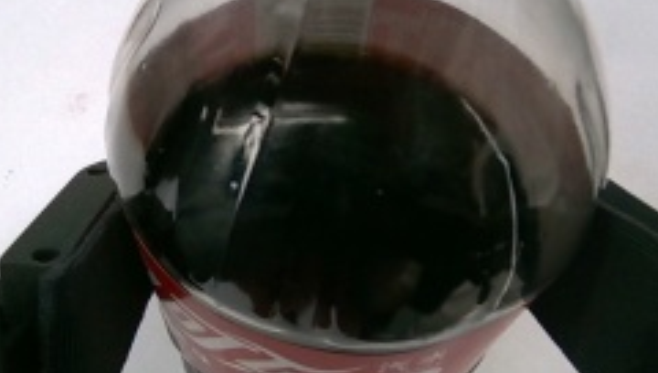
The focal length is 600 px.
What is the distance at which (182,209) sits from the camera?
0.072 meters

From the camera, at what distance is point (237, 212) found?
69 mm

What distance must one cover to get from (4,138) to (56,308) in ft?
0.616

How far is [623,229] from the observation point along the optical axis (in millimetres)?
87

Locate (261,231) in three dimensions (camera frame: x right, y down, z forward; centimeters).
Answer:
(-0.8, 0.5, 6.9)

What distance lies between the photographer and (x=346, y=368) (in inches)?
3.03

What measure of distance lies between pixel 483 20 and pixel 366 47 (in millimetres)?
14

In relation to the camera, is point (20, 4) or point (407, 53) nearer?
point (407, 53)

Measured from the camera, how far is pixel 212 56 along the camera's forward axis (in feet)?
0.232

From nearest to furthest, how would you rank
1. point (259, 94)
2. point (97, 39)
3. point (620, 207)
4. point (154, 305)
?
point (259, 94), point (620, 207), point (154, 305), point (97, 39)

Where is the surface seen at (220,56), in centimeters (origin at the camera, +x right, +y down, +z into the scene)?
(-1.3, -1.6, 7.0)

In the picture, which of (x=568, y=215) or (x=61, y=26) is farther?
(x=61, y=26)

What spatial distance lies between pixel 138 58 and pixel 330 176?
3.3 centimetres

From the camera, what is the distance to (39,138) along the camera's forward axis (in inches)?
9.06

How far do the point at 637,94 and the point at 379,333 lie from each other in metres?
0.250

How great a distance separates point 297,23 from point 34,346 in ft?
0.170

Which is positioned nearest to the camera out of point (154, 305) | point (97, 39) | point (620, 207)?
point (620, 207)

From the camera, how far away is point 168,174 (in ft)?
0.238

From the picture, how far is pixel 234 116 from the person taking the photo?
0.069 metres

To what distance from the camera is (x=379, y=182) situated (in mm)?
68

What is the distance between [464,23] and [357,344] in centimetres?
4.0

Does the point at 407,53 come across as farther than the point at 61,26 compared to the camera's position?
No

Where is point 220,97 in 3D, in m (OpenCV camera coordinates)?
(-0.013, -0.011, 0.070)
